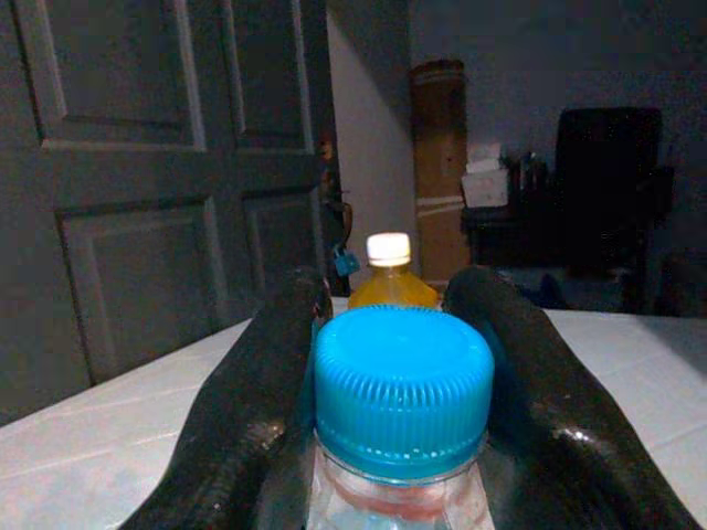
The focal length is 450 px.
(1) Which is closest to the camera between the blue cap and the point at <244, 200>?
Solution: Should be the blue cap.
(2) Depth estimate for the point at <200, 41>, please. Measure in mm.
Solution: I'd say 775 mm.
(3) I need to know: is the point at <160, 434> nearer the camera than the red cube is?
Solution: I'd need a view that shows the red cube, and this one doesn't.
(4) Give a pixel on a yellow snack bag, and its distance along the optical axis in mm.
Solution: I don't see the yellow snack bag anywhere in the frame.
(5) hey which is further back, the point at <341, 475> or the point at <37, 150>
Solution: The point at <37, 150>, I'd say.
